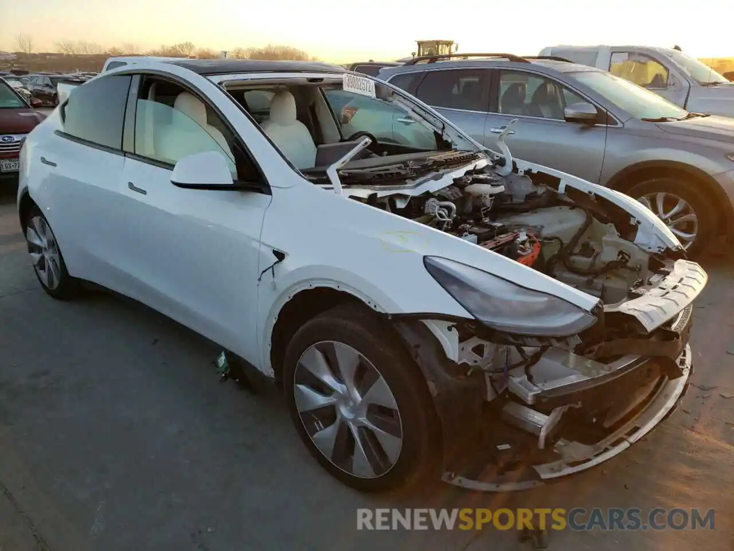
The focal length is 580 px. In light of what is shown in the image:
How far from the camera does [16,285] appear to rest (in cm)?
471

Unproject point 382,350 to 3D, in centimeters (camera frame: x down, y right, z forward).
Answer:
(27, 6, 211)

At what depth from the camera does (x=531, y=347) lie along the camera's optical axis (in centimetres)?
209

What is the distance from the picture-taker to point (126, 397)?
3162 millimetres

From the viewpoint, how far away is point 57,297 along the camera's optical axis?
434cm

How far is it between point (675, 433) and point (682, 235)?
291cm

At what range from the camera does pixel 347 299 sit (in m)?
2.31

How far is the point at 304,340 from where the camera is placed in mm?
2381

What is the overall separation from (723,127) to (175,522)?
18.3 feet

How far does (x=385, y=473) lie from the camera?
2273 millimetres

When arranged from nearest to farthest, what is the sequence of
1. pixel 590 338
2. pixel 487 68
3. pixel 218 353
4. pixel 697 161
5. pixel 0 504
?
pixel 590 338, pixel 0 504, pixel 218 353, pixel 697 161, pixel 487 68

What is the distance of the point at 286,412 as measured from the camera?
9.97ft

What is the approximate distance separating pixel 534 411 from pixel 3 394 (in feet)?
9.37

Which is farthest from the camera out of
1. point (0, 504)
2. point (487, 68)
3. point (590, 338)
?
point (487, 68)

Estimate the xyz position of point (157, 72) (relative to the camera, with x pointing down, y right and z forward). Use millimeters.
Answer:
(-1114, -1146, 3166)

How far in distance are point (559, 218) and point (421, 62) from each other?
446cm

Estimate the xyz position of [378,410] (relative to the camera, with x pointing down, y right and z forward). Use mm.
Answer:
(517, 43, 2223)

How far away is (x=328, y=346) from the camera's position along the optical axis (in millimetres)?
2311

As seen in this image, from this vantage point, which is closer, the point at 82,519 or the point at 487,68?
the point at 82,519

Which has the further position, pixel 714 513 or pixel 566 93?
pixel 566 93

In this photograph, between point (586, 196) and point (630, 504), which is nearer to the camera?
point (630, 504)

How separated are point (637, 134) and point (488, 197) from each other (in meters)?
3.03

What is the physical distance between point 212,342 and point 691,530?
2.29 metres
